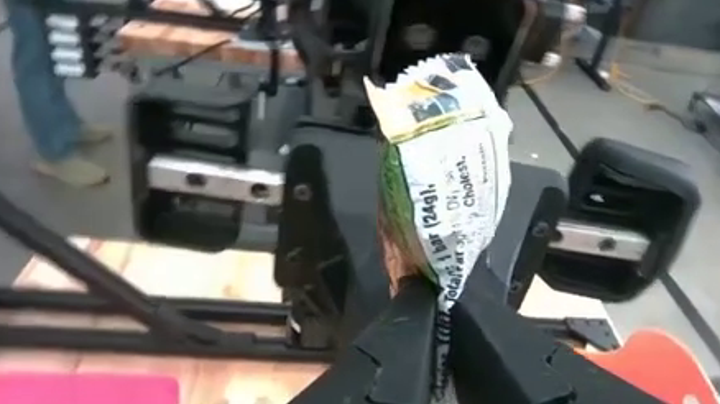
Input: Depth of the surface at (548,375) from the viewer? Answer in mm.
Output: 64 millimeters
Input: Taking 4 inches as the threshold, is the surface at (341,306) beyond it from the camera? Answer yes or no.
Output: yes
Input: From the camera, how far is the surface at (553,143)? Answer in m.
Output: 3.173 meters
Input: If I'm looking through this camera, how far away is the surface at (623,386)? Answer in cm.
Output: 6.1 centimeters
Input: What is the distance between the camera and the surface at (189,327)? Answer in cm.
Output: 57.9 centimeters
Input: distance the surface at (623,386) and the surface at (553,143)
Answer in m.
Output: 3.336 meters
